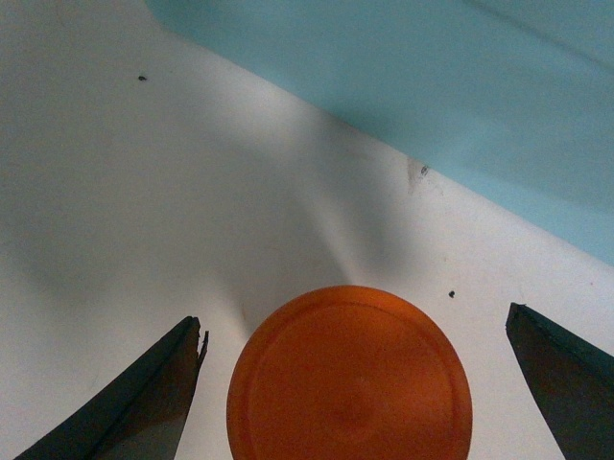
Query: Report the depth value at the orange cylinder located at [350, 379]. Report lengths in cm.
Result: 7.4 centimetres.
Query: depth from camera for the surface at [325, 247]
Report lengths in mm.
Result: 161 millimetres.
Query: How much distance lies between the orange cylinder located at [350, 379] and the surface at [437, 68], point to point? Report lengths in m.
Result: 0.090 metres.
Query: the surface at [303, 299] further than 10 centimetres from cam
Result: Nope.
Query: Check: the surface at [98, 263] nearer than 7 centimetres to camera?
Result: Nope.
